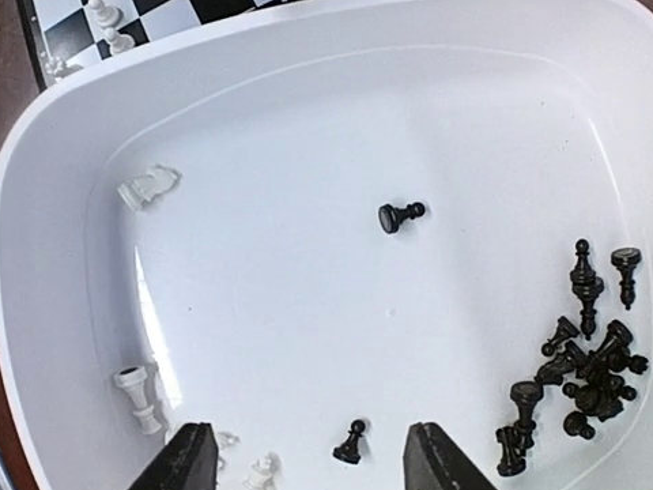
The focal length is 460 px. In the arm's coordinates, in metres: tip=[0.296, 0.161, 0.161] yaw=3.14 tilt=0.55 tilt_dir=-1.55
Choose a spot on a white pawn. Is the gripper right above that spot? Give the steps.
White pawn: at (108, 15)
Going straight down, the gripper lands at: (315, 341)
Offset right in the image ≈ -0.119 m
Offset up in the image ≈ 0.188 m
Image right, in the arm's axes = (cos(yaw), sin(yaw)) = (cos(3.14), sin(3.14)) = (-1.000, 0.002)
Image up, in the arm's axes = (-sin(yaw), cos(yaw)) = (-0.002, -1.000)
Move = offset right × image right + offset up × image up = -0.119 × (-1.000, 0.002) + 0.188 × (-0.002, -1.000) = (0.119, -0.188) m
Goal = tip + move = (0.296, 0.161) + (0.119, -0.188) = (0.415, -0.027) m
Distance to move = √(0.119² + (-0.188)²) = 0.222 m
Lined up (within 0.02 m)? 0.222 ≥ 0.02, so no
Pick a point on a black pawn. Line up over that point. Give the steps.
Black pawn: at (392, 215)
Going straight down, the gripper lands at: (315, 341)
Offset right in the image ≈ 0.041 m
Offset up in the image ≈ 0.066 m
Image right, in the arm's axes = (cos(yaw), sin(yaw)) = (cos(3.14), sin(3.14)) = (-1.000, 0.002)
Image up, in the arm's axes = (-sin(yaw), cos(yaw)) = (-0.002, -1.000)
Move = offset right × image right + offset up × image up = 0.041 × (-1.000, 0.002) + 0.066 × (-0.002, -1.000) = (-0.041, -0.066) m
Goal = tip + move = (0.296, 0.161) + (-0.041, -0.066) = (0.255, 0.095) m
Distance to move = √((-0.041)² + (-0.066)²) = 0.078 m
Lined up to begin with (within 0.02 m)? 0.078 ≥ 0.02, so no
